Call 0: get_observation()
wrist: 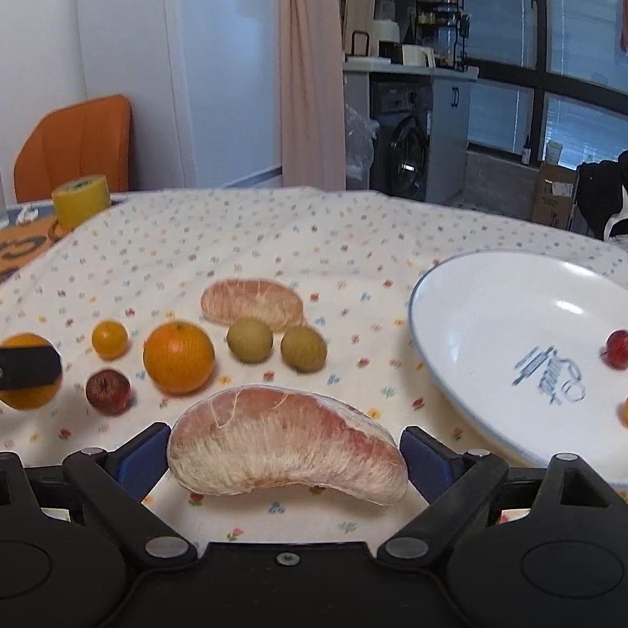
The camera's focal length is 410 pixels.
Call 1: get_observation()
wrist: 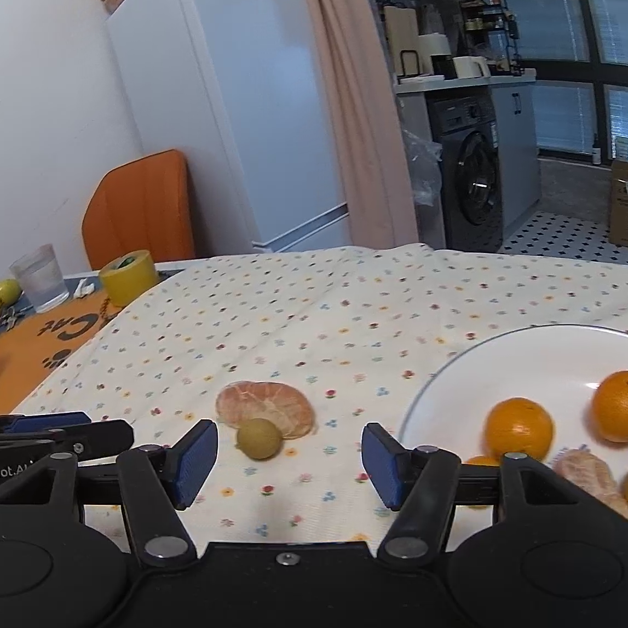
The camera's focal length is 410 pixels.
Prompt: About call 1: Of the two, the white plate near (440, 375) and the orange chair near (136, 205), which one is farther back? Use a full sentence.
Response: When the white plate near (440, 375) and the orange chair near (136, 205) are compared by camera distance, the farther is the orange chair.

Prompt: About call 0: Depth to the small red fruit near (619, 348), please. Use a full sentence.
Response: The photo places the small red fruit near (619, 348) at a depth of 20.4 cm.

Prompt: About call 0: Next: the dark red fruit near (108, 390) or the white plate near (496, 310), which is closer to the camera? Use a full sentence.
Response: Comparing the dark red fruit near (108, 390) with the white plate near (496, 310), the nearer to the camera is the dark red fruit.

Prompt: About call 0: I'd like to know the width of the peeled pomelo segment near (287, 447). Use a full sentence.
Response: Edge to edge, the peeled pomelo segment near (287, 447) spans 3.2 cm.

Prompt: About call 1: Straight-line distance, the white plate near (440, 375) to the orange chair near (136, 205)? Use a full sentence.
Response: The distance from the white plate near (440, 375) to the orange chair near (136, 205) is 116.4 cm.

